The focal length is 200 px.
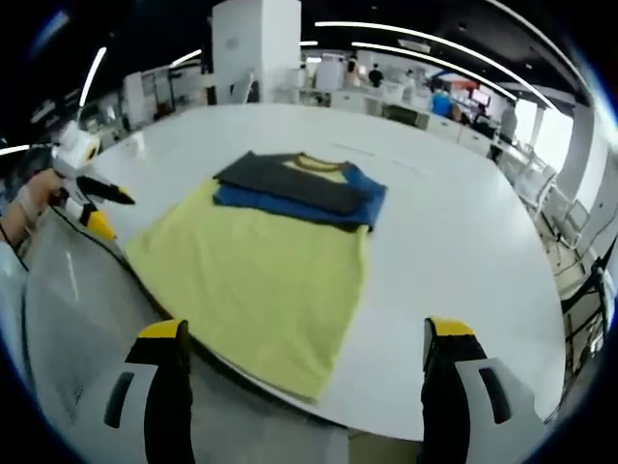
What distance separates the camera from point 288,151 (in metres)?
0.525

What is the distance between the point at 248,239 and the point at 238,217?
5.6cm

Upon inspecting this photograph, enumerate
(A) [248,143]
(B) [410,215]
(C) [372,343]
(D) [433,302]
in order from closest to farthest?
(C) [372,343]
(D) [433,302]
(B) [410,215]
(A) [248,143]

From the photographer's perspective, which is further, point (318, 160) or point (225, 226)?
point (318, 160)

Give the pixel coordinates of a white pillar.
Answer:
(257,48)

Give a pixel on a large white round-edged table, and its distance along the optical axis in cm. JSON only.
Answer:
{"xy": [463, 250], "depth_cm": 27.2}

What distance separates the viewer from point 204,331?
18.5 cm

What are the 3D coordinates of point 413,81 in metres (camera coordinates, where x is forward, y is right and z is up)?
(3.925, 2.991, 4.166)

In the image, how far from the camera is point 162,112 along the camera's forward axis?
453.0 cm

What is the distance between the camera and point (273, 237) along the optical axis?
288mm

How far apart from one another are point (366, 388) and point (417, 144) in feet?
2.625

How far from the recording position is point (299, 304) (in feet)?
0.708

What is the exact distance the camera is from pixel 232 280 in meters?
0.234

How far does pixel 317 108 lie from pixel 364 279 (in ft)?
3.566

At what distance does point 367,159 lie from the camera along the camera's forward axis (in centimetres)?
49.9

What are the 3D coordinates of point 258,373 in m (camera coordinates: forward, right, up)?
(0.158, -0.045, -0.134)

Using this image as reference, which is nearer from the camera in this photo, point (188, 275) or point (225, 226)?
point (188, 275)

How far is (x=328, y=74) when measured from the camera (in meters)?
1.946

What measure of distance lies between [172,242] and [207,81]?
151.68 inches
